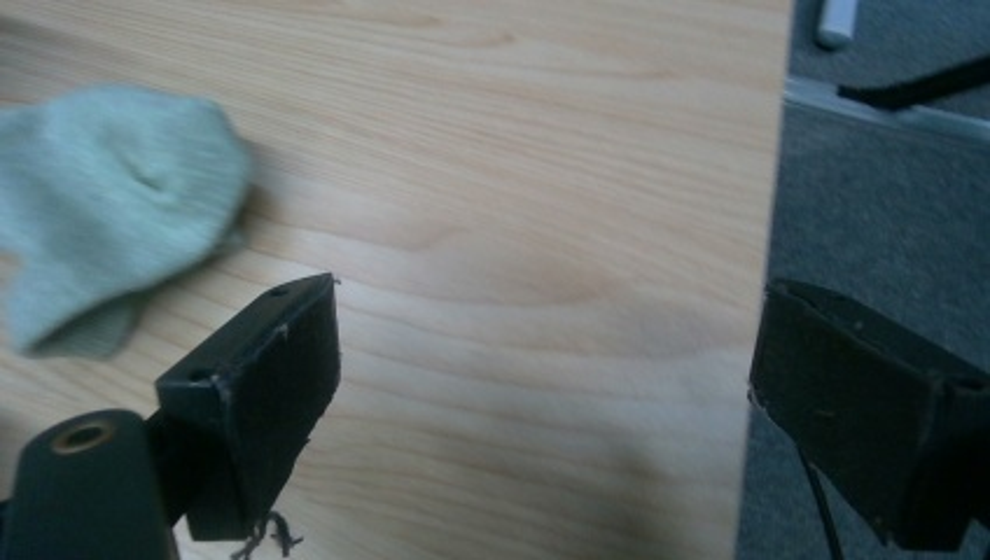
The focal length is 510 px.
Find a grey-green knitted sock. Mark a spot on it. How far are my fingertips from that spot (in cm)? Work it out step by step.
Where the fingertips would meet: pixel (534, 309), depth ≈ 11.2 cm
Grey-green knitted sock: pixel (124, 162), depth ≈ 14.0 cm
Forward = object depth - fingertip depth = 14.0 - 11.2 = 2.8 cm
Right of the fingertips ≈ -11.1 cm
Down from the fingertips ≈ -3.9 cm
Straight-line distance = √(forward² + right² + down²) = √(2.8² + (-11.1)² + (-3.9)²) = 12.1 cm
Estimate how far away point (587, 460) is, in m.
0.13
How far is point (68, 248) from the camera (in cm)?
12.5
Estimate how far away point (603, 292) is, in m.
0.15
